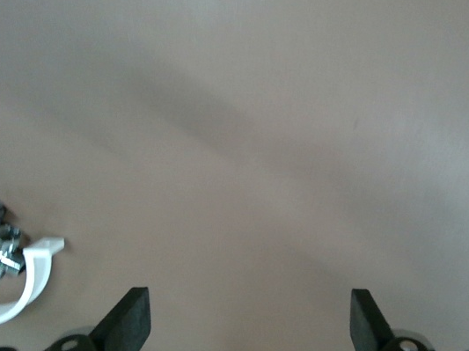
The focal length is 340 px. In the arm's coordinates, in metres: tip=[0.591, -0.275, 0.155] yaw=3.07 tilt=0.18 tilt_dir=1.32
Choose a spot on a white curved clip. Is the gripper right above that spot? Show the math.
White curved clip: pixel (38, 254)
Spot straight below the gripper: (265, 201)
Error right in the image ≈ -0.214 m
Error up in the image ≈ -0.045 m
Image right, in the arm's axes = (cos(yaw), sin(yaw)) = (cos(3.07), sin(3.07)) = (-0.997, 0.072)
Image up, in the arm's axes = (-sin(yaw), cos(yaw)) = (-0.072, -0.997)
Move = error right × image right + error up × image up = -0.214 × (-0.997, 0.072) + (-0.045) × (-0.072, -0.997) = (0.217, 0.029) m
Target = tip + move = (0.591, -0.275) + (0.217, 0.029) = (0.808, -0.246) m
Distance to move = √(0.217² + 0.029²) = 0.219 m
Lined up (within 0.02 m)? 0.219 ≥ 0.02, so no
